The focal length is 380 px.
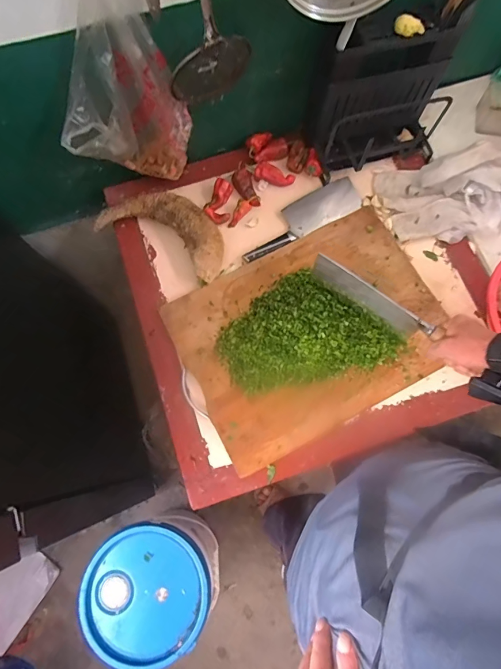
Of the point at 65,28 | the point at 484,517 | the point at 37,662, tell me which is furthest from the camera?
the point at 37,662

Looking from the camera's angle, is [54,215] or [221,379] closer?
[221,379]

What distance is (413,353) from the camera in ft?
2.45

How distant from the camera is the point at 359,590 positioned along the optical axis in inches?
14.40

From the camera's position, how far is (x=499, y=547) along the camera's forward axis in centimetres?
27.3

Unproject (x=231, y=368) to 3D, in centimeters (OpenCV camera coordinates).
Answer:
(-3.7, 6.4, 73.5)

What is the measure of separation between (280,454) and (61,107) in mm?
741

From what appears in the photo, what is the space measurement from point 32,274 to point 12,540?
1.944 feet

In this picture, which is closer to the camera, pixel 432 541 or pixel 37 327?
pixel 432 541

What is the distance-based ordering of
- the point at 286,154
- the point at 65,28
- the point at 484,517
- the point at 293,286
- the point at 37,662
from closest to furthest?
the point at 484,517, the point at 65,28, the point at 293,286, the point at 286,154, the point at 37,662

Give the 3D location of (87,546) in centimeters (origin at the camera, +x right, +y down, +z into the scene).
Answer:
(-56.4, 73.3, 133.2)

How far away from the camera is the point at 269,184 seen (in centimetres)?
85.8

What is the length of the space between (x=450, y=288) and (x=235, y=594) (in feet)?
3.84

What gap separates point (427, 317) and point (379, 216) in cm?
24.4

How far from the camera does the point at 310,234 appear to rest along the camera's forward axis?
822 millimetres

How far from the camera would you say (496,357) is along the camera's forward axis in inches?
21.33

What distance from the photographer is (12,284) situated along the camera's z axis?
87.5 centimetres

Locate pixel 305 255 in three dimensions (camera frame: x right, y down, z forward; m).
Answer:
(0.113, -0.162, 0.793)

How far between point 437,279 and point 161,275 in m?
0.58

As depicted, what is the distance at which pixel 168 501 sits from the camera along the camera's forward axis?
4.358ft

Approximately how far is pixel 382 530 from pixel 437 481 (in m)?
0.07

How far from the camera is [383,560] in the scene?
0.36m

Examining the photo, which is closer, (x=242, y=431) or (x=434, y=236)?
(x=242, y=431)
